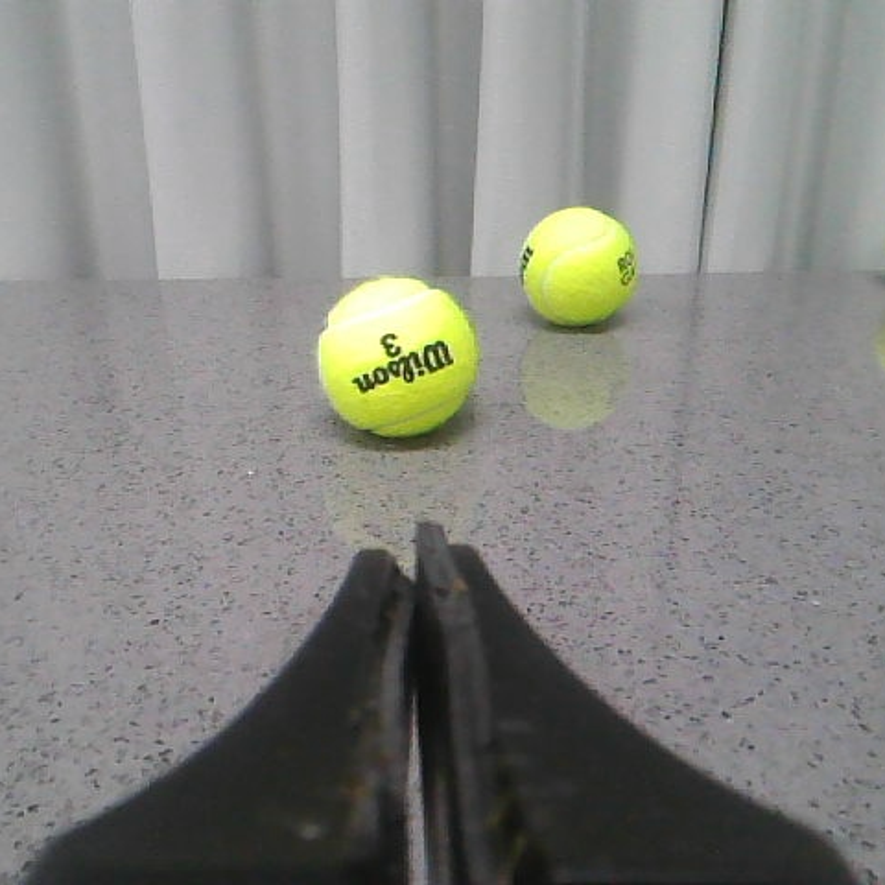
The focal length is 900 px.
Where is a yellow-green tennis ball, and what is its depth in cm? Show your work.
Position in the image: (397, 356)
Edges: (318, 357), (478, 357)
Apparent span = 478 − 318 = 160 px
Physical span ≈ 7.0 cm
Distance = focal length × physical span / apparent span = 900 × 7.0 / 160 = 39.4 cm
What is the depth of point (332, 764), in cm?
6.9
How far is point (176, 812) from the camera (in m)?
0.061
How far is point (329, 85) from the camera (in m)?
0.628
